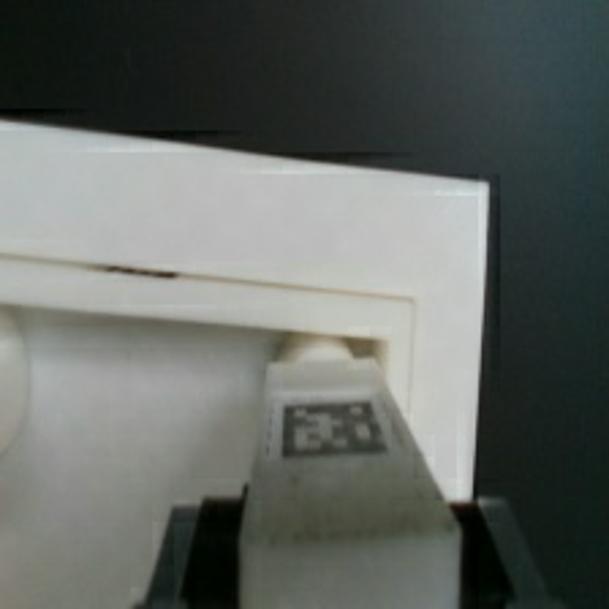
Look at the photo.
Which one is more distant from the lens: the spot at pixel x=398, y=362 or the spot at pixel x=101, y=583?
Options: the spot at pixel x=101, y=583 | the spot at pixel x=398, y=362
the spot at pixel x=101, y=583
What's farther from the viewpoint: the spot at pixel x=594, y=352 or the spot at pixel x=384, y=227?
Options: the spot at pixel x=594, y=352 | the spot at pixel x=384, y=227
the spot at pixel x=594, y=352
From the camera, how far is the spot at pixel x=20, y=221?
Options: 117 millimeters | 227 millimeters
117 millimeters
how far is it the spot at pixel x=384, y=227 to the spot at pixel x=286, y=202
Options: 28 millimeters | 16 millimeters | 5 millimeters | 9 millimeters
28 millimeters
What's the spatial distance between the spot at pixel x=583, y=482 and the spot at pixel x=20, y=221?
Options: 23 millimeters | 194 millimeters | 95 millimeters | 46 millimeters
194 millimeters
